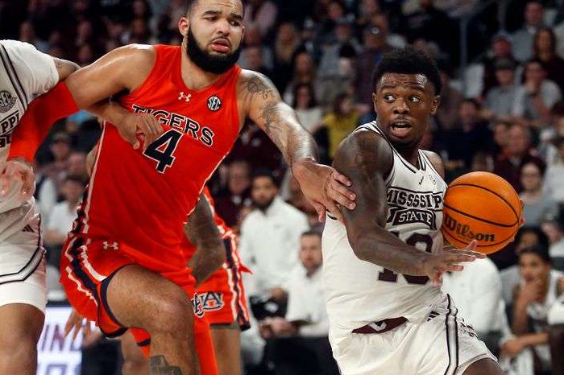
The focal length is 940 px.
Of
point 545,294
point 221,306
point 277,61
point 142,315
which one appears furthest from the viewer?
point 277,61

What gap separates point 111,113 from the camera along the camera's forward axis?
4.53 meters

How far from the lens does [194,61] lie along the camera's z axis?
454 centimetres

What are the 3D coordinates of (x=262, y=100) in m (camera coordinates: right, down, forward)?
(-0.09, -0.42, 4.50)

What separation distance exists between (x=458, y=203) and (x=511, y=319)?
3711mm

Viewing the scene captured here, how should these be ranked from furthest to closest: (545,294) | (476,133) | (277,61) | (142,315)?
(277,61), (476,133), (545,294), (142,315)

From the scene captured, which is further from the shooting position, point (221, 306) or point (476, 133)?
point (476, 133)

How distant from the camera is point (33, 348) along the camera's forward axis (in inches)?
165

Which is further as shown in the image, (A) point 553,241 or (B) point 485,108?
(B) point 485,108

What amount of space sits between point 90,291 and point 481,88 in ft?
25.3

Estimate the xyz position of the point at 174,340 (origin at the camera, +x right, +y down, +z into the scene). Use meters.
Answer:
(-0.47, 0.67, 4.10)

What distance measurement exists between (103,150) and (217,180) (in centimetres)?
596

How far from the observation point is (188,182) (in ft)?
15.2

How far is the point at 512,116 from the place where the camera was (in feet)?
33.5

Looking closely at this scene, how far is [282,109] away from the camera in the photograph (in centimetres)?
441

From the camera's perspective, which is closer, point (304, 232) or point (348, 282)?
point (348, 282)

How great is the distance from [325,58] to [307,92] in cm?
107

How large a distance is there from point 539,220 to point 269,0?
6150mm

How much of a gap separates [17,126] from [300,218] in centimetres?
455

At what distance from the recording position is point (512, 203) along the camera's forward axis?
14.3 ft

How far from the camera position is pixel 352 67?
1138 centimetres

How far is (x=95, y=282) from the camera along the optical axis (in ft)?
14.4

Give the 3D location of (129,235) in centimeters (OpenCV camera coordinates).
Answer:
(-73, 23, 451)
